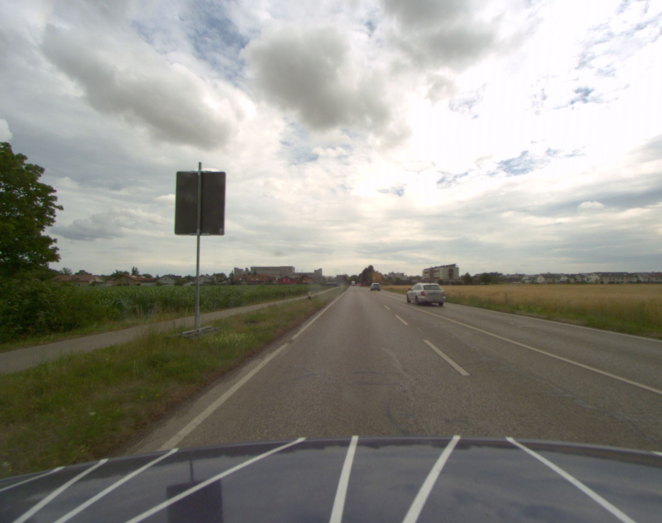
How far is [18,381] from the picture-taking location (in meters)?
5.30

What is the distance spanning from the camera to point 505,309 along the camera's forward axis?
1553 centimetres

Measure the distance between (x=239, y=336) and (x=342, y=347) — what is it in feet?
9.67

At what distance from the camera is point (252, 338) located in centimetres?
828

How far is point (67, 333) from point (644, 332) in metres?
18.3

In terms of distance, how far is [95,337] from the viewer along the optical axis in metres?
10.3

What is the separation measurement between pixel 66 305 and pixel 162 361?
807 cm

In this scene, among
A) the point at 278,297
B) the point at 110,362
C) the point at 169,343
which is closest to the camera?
the point at 110,362

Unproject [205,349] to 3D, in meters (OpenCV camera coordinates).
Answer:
(-2.66, 1.92, 6.59)

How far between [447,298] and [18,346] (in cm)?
1759

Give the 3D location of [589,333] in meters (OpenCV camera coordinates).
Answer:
(8.21, 2.27, 8.69)

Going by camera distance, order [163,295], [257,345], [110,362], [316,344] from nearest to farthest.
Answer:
1. [110,362]
2. [257,345]
3. [316,344]
4. [163,295]

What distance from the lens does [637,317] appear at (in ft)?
27.1

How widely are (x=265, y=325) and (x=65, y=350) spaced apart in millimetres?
5212

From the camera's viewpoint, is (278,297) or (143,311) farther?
(278,297)

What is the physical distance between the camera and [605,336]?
813 cm

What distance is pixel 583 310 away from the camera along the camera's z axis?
1104 centimetres

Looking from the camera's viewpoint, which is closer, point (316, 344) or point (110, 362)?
point (110, 362)

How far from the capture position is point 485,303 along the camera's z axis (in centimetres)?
1779

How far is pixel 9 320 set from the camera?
30.6 ft

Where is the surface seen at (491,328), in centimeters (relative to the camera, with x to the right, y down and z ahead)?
(572, 237, 1003)

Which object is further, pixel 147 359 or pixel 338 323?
pixel 338 323

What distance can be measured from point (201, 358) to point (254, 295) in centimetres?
2049
